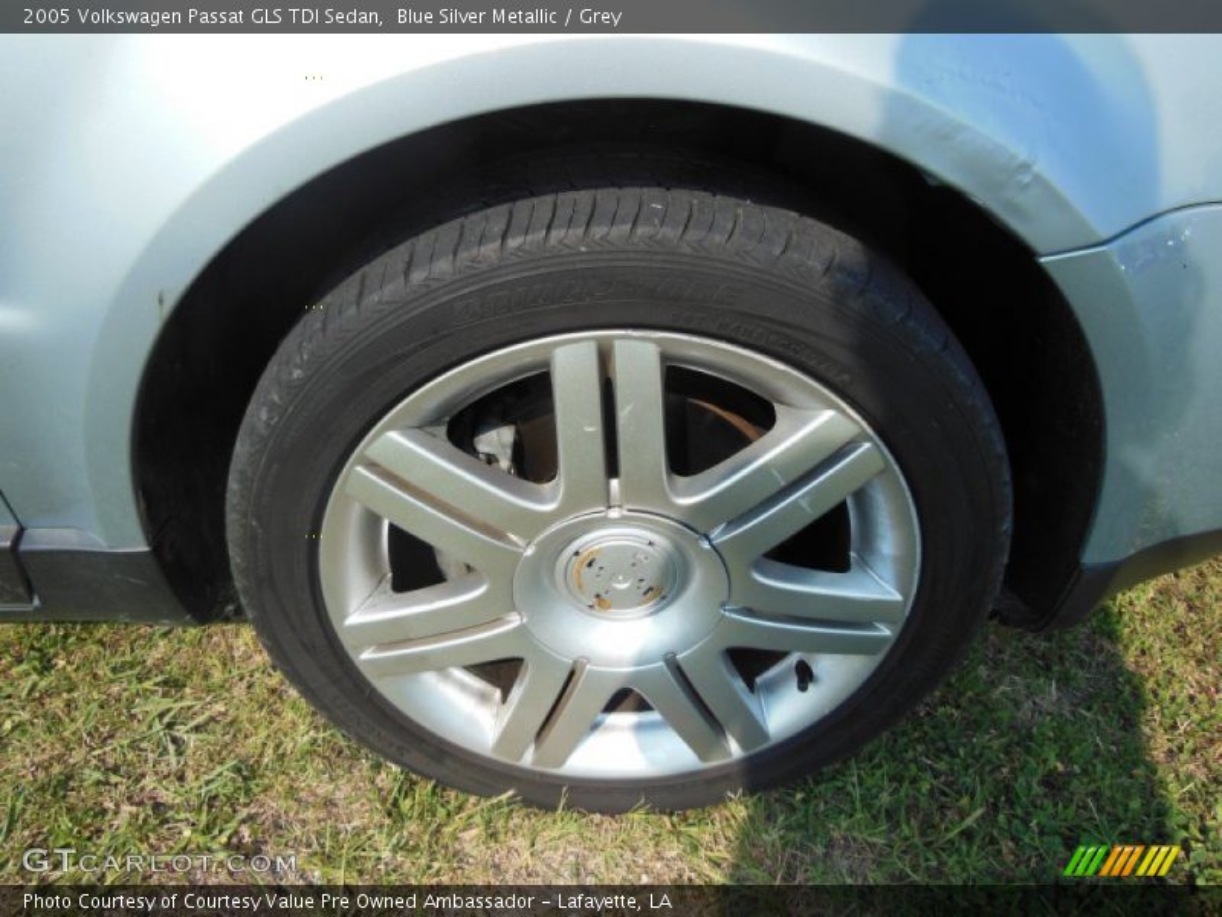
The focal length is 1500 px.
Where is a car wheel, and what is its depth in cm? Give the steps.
Position in the image: (619, 500)
Opposite edges: (228, 518), (1004, 482)
Apparent span = sqrt((1004 - 228)^2 + (518 - 482)^2) = 777 px
Actual span: about 61.4 cm
Distance from the camera = focal length * actual span / apparent span = 1500 * 61.4 / 777 = 118.5 cm
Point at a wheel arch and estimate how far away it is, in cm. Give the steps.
Position in the image: (666, 153)
Opposite edges: (170, 314), (1056, 298)
Apparent span = sqrt((1056 - 170)^2 + (314 - 298)^2) = 886 px
Actual span: about 70.3 cm
Distance from the camera = focal length * actual span / apparent span = 1500 * 70.3 / 886 = 119.0 cm
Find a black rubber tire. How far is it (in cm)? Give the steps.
Position in the image: (619, 286)
Opposite edges: (234, 451), (992, 414)
Apparent span = sqrt((992 - 234)^2 + (451 - 414)^2) = 759 px
Actual span: about 56.1 cm
Distance from the camera = focal length * actual span / apparent span = 1500 * 56.1 / 759 = 110.9 cm
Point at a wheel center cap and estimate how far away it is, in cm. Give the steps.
Position in the image: (620, 589)
Opposite edges: (514, 589), (727, 589)
Apparent span = 727 - 514 = 213 px
Actual span: about 17.5 cm
Distance from the camera = focal length * actual span / apparent span = 1500 * 17.5 / 213 = 123.2 cm
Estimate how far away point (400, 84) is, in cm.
101.0
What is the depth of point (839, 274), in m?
1.086
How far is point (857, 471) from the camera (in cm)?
115.6
